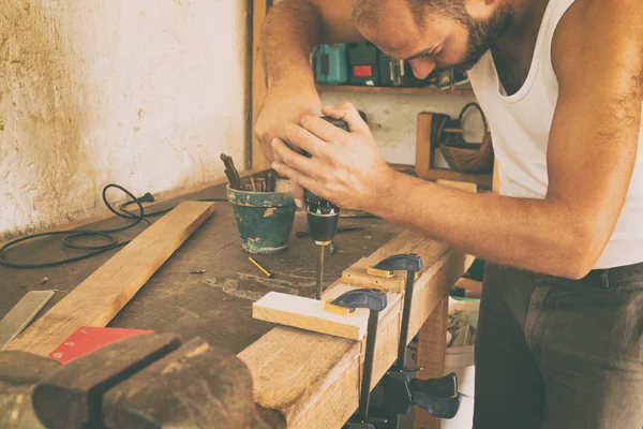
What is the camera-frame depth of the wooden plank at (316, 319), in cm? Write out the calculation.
Opposite edges: (253, 303), (366, 327)
Physical span across the view ≈ 18.2 cm
Span in pixels = √((366 - 253)² + (327 - 303)²) = 116 px
Focal length ≈ 560 px
Depth = focal length · physical span / span in pixels = 560 · 18.2 / 116 = 87.9 cm
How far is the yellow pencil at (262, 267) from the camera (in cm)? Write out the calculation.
Opposite edges: (247, 257), (272, 278)
Physical span across the view ≈ 7.6 cm
Span in pixels = √((272 - 247)² + (278 - 257)²) = 33 px
Depth = focal length · physical span / span in pixels = 560 · 7.6 / 33 = 129.0 cm
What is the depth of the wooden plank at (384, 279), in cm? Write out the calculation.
Opposite edges: (340, 280), (446, 248)
Physical span across the view ≈ 23.9 cm
Span in pixels = √((446 - 340)² + (280 - 248)²) = 111 px
Depth = focal length · physical span / span in pixels = 560 · 23.9 / 111 = 120.6 cm
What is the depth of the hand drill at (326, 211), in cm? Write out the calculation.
Opposite edges: (336, 117), (317, 299)
Physical span across the view ≈ 34.8 cm
Span in pixels = √((336 - 317)² + (299 - 117)²) = 183 px
Depth = focal length · physical span / span in pixels = 560 · 34.8 / 183 = 106.5 cm
